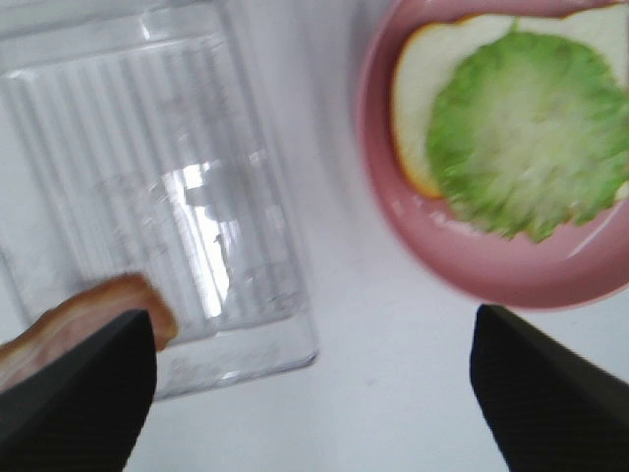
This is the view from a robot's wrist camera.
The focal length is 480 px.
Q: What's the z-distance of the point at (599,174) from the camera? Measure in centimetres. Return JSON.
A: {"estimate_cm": 26.8}
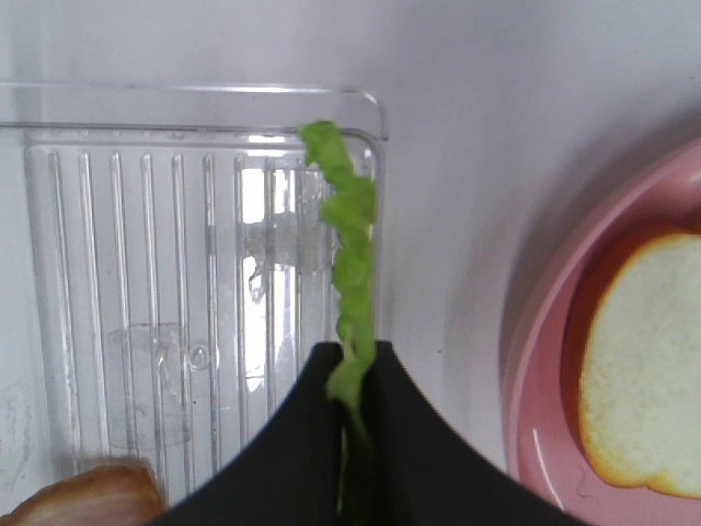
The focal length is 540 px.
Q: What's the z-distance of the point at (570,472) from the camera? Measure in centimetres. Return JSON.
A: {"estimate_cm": 21.5}
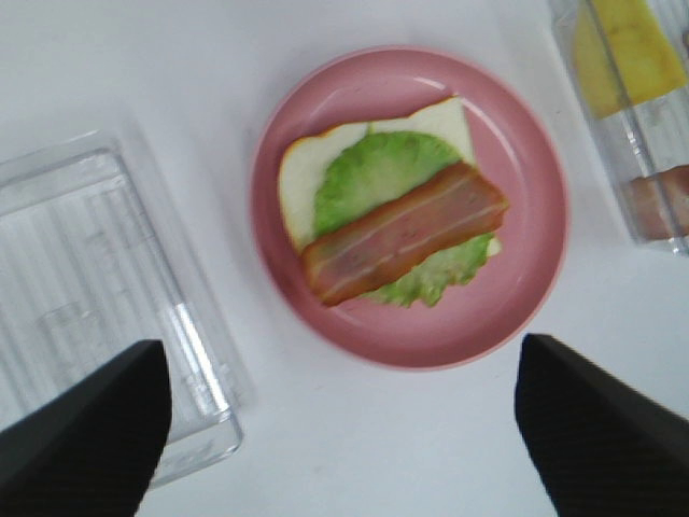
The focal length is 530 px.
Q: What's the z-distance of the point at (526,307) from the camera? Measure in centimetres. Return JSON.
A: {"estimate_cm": 34.8}
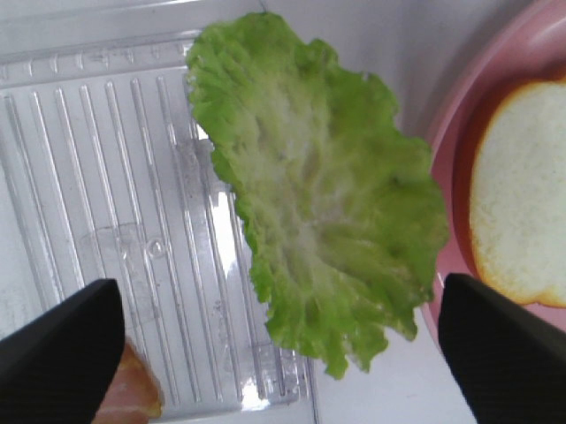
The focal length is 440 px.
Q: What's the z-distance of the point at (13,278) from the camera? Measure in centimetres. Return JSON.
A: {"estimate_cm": 20.9}
